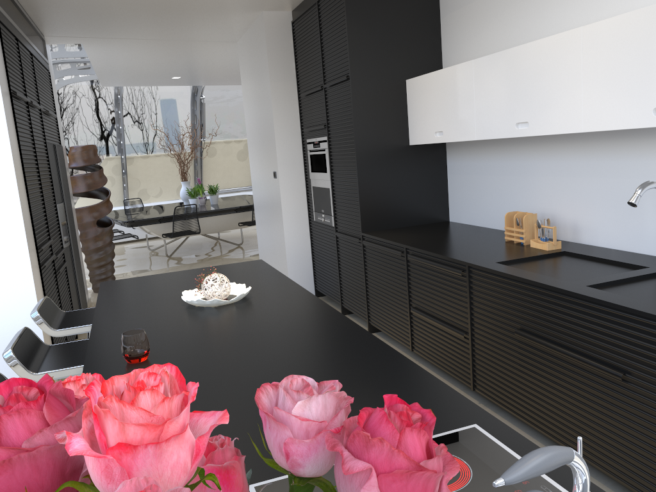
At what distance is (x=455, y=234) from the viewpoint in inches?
162

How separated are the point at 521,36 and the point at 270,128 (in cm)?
282

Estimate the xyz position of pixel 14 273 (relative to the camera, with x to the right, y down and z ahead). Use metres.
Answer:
(-2.05, 0.18, 3.71)

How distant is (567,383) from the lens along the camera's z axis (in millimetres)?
2546

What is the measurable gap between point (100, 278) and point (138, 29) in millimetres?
3053

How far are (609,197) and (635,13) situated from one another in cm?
105

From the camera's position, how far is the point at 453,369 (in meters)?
3.49

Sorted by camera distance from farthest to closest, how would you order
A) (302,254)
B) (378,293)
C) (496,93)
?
(302,254), (378,293), (496,93)

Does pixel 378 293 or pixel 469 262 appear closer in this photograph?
pixel 469 262

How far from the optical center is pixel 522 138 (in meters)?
3.83

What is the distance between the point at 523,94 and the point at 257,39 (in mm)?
3404

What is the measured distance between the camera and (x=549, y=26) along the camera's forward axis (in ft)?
11.4

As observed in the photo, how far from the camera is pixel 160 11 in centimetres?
518

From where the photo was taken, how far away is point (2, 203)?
3637 mm

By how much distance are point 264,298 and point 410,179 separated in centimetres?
231

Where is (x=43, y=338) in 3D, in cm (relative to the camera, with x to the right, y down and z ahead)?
(-191, 62, 382)

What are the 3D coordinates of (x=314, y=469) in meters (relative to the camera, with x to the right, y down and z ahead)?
(-0.01, 0.12, 0.31)

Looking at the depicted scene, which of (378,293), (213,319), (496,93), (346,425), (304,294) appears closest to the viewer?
(346,425)

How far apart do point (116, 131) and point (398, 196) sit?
834 cm

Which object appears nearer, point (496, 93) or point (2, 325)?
point (496, 93)

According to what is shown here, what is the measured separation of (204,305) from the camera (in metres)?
2.66

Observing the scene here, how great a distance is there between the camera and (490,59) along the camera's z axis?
3.50 m

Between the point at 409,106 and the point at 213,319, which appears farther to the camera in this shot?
the point at 409,106
